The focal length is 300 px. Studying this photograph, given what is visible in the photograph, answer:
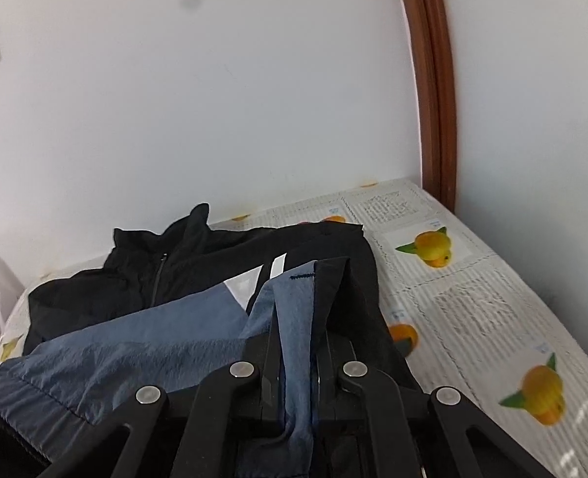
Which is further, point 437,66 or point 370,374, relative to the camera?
point 437,66

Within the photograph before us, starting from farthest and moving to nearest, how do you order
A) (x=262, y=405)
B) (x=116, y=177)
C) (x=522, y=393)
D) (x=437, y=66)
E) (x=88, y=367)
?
(x=116, y=177), (x=437, y=66), (x=88, y=367), (x=522, y=393), (x=262, y=405)

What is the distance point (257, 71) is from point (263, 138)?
0.111 m

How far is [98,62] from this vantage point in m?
0.341

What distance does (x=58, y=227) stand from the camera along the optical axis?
461 mm

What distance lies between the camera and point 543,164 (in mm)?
265

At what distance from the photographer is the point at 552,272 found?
28.8 cm

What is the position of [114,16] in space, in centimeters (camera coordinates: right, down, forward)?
(-27.9, -34.1, 30.9)

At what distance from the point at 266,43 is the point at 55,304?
0.527m

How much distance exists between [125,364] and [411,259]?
0.338 m

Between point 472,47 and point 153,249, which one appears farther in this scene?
point 153,249

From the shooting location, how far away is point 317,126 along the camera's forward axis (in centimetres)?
47.2

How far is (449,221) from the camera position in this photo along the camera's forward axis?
1.285 ft

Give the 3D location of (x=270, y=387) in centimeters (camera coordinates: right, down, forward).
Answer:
(-0.6, 3.9, 7.2)

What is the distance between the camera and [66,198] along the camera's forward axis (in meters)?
0.439

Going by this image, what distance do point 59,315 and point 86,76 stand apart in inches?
14.74

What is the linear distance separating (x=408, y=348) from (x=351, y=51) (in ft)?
1.426

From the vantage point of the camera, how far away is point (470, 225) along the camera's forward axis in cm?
46.3

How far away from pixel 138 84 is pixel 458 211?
1.913 feet

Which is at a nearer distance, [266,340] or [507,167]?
[266,340]

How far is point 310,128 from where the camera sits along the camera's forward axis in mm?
472

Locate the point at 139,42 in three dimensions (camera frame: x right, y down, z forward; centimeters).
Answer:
(-23.7, -29.7, 34.5)

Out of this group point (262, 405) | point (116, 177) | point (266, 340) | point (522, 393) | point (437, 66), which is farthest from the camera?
point (116, 177)
